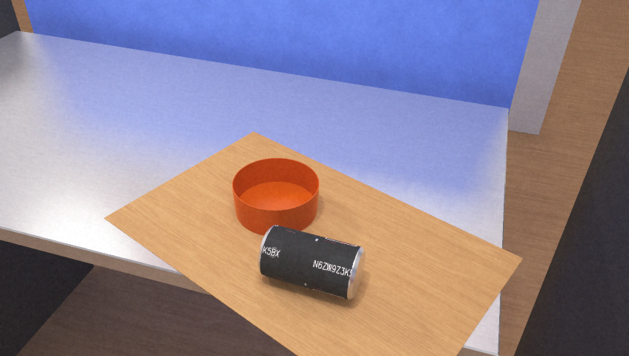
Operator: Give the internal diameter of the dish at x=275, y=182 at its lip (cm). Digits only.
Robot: 12.3
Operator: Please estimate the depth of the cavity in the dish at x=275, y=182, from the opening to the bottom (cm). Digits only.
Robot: 4.3
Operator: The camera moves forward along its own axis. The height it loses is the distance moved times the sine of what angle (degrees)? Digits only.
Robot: 37
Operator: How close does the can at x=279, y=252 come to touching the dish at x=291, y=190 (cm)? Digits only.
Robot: 2.8
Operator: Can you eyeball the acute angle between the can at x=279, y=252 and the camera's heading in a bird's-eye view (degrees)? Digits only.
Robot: 72
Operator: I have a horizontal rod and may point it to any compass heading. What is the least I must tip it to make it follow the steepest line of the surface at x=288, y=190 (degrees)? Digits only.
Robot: 0
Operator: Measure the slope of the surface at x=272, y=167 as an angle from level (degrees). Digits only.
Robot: 88
